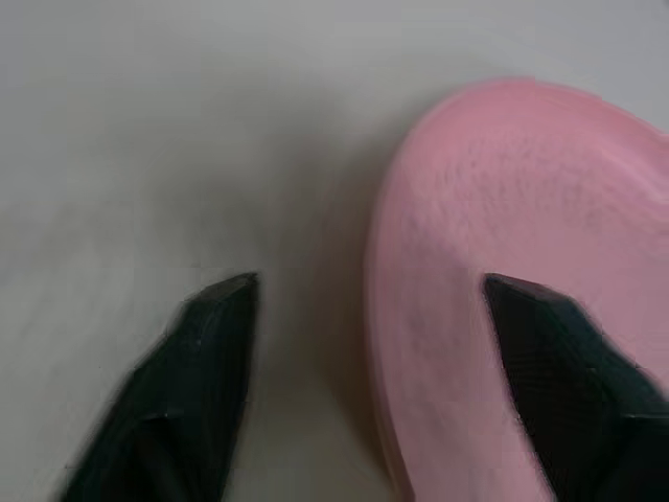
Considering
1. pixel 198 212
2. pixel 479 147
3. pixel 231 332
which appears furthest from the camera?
pixel 479 147

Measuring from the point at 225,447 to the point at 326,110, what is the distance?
0.104 m

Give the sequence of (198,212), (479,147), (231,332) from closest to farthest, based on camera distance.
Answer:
1. (231,332)
2. (198,212)
3. (479,147)

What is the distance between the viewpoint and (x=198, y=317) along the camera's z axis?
7.2 cm

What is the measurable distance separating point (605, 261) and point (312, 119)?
13.4 cm

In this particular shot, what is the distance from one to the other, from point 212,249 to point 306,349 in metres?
0.036

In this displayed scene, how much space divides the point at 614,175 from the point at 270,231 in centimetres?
16.0

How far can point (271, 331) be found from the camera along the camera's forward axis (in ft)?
0.338

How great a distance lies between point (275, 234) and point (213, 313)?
0.045 m

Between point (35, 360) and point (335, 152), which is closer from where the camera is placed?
point (35, 360)

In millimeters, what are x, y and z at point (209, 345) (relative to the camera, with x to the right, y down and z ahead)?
(-21, 15, 67)

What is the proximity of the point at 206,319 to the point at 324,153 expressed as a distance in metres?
0.074

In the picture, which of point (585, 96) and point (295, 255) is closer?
point (295, 255)

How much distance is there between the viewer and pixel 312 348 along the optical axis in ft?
0.333

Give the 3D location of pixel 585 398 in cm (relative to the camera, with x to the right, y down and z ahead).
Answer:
(3.9, 2.3, 6.4)

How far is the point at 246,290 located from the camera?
8.8 cm

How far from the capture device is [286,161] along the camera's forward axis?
12.4 cm

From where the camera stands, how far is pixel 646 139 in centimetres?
18.2

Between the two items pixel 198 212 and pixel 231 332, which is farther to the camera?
pixel 198 212

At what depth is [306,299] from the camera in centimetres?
10.9

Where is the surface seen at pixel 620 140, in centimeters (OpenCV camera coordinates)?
(12.8, -5.0, 18.2)

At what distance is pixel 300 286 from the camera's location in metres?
0.110

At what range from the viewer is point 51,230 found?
0.095 m
